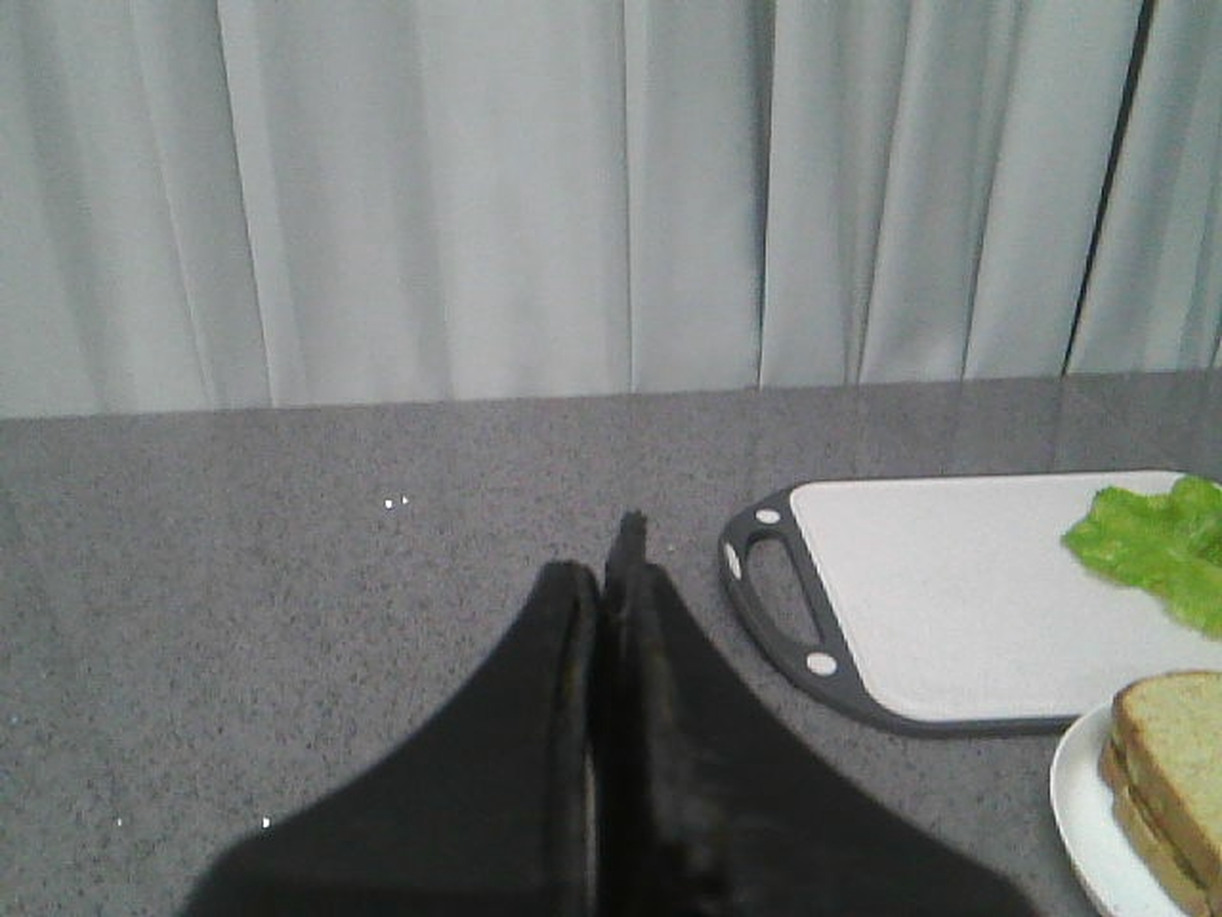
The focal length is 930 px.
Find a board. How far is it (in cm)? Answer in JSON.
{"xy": [955, 595], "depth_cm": 54.9}
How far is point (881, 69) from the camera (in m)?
0.733
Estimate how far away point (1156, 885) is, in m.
0.372
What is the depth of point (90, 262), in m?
0.750
